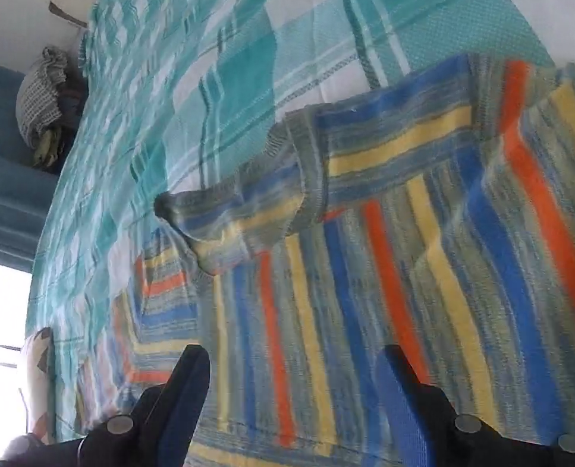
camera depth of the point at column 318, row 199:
0.195 m.
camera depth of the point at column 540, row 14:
0.116 m.
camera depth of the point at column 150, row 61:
0.703 m.
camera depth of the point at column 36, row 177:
1.773 m.
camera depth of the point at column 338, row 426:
0.154 m.
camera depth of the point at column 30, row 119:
1.784 m.
